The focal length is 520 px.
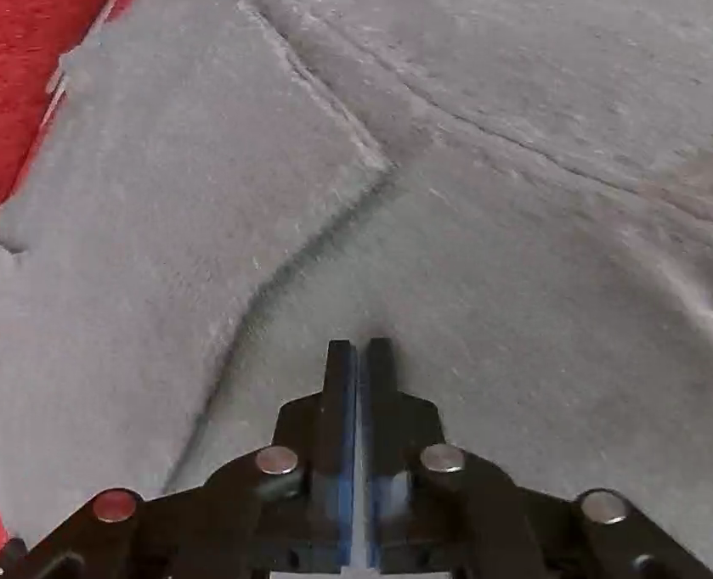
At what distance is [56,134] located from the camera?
10.41 inches

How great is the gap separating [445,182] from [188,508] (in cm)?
10.8

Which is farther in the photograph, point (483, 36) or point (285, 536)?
point (483, 36)

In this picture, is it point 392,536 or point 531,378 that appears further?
point 531,378

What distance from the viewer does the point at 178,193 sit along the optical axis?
194 mm

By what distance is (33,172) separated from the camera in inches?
11.29

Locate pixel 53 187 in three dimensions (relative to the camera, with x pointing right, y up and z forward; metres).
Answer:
(-0.176, 0.054, 0.265)

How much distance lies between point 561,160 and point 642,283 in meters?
0.038

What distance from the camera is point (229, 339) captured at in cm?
18.1

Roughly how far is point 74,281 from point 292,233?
5.93 inches

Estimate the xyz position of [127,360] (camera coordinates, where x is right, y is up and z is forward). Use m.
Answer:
(-0.101, -0.034, 0.217)

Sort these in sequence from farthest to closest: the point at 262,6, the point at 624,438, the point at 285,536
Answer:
the point at 262,6, the point at 624,438, the point at 285,536

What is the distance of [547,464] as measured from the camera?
4.97 inches

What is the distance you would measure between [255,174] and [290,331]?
0.054 metres

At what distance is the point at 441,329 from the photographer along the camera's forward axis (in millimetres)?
146

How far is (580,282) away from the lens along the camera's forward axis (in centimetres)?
12.7

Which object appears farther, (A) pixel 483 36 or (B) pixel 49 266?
(B) pixel 49 266

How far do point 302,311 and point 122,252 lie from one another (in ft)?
0.332

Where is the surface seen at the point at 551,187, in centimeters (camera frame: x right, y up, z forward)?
(5.1, 2.6, 12.8)

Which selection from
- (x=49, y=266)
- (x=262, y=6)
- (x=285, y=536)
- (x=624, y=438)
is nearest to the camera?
(x=285, y=536)

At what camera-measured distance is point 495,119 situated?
134 mm

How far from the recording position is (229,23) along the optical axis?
0.588ft

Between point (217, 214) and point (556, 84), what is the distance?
0.400 feet
